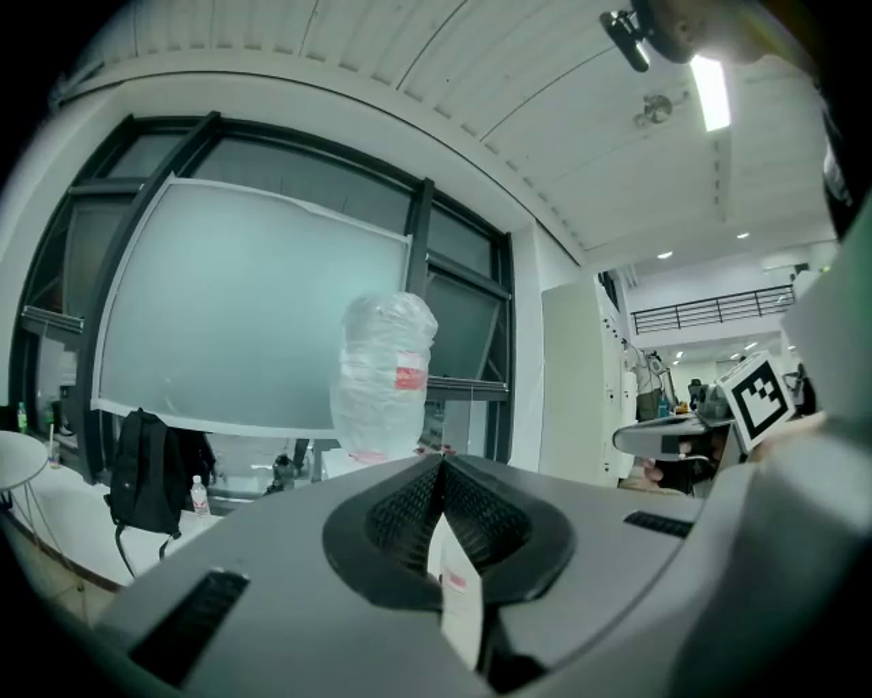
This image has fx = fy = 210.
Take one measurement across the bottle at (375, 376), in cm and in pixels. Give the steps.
Physical span ≈ 23.3 cm
Edge pixels: (339, 371), (426, 384)
Span in pixels = √((426 − 339)² + (384 − 371)²) = 88 px
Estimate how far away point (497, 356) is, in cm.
168.6
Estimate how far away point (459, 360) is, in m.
1.459
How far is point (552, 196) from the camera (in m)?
1.596
